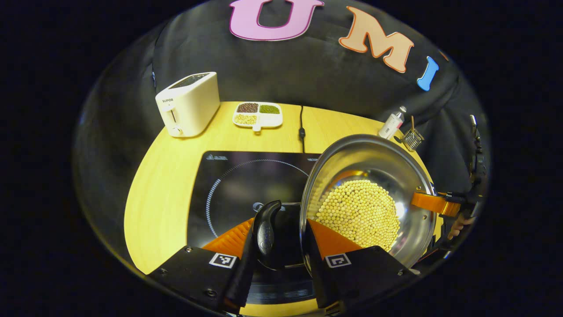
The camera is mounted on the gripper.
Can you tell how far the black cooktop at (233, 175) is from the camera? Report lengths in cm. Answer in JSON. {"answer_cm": 23.3}
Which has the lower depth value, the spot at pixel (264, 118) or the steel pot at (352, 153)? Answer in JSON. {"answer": "steel pot at (352, 153)"}
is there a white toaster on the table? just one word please yes
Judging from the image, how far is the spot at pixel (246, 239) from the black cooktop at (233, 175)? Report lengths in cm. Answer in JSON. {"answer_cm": 15.5}
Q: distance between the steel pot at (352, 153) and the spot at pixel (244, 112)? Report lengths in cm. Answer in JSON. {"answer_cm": 35.2}
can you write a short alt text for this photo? a robot gripper's view of a metal pot full of small round yellowish pieces beside a black cooktop on a wooden table.
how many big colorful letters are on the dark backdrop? three letters
